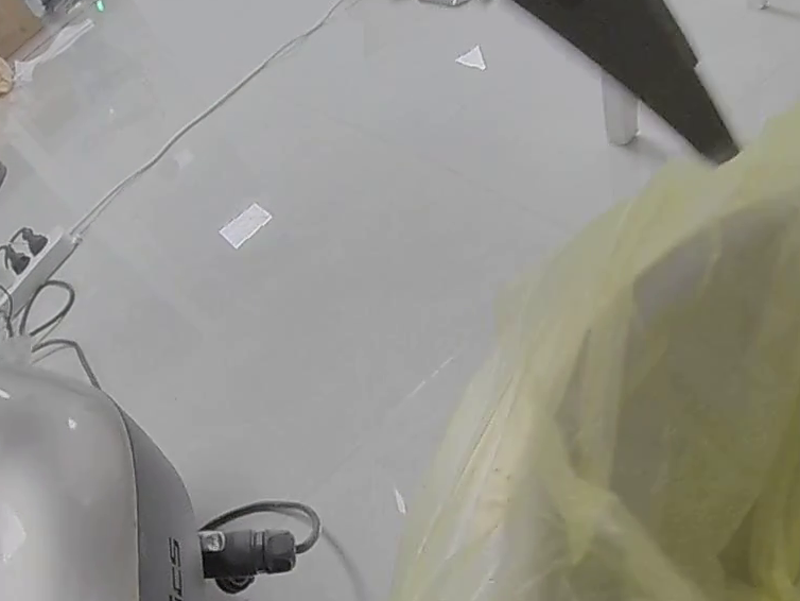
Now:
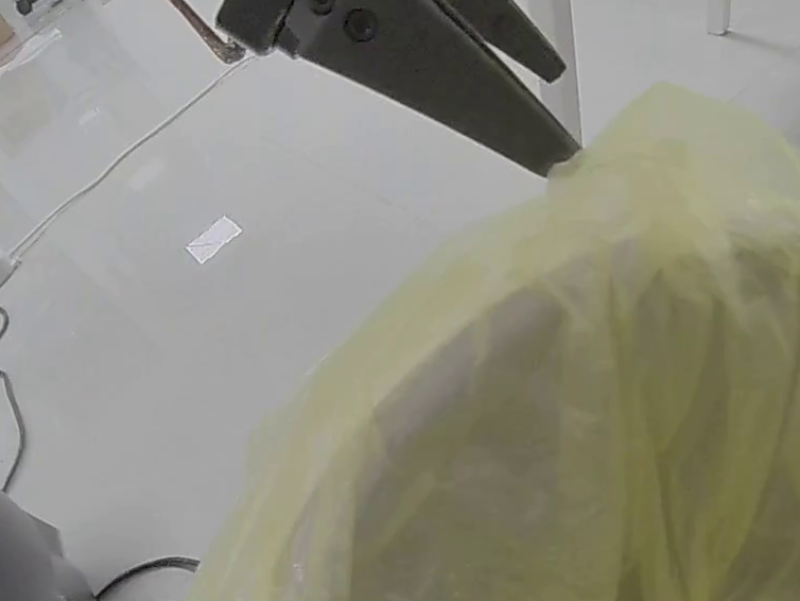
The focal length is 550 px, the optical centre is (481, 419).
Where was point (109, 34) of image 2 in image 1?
[137, 26]
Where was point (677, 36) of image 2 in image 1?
[718, 11]
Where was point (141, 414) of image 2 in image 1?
[223, 374]
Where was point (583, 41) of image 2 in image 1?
hidden
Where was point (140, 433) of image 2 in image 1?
[223, 391]
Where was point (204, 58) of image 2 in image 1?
[248, 41]
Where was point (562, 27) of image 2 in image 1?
hidden
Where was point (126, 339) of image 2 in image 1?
[201, 305]
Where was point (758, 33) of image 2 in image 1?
[795, 7]
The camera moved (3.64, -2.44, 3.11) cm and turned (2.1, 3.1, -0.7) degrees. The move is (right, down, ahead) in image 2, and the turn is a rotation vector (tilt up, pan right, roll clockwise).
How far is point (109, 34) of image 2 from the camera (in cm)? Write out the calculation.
Same point in image 1: (137, 26)
Lens distortion: too large to triangulate
Estimated depth ~ 136.6 cm
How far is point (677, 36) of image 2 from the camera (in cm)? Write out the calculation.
Same point in image 1: (718, 11)
Lens distortion: too large to triangulate
Estimated depth ~ 60.9 cm
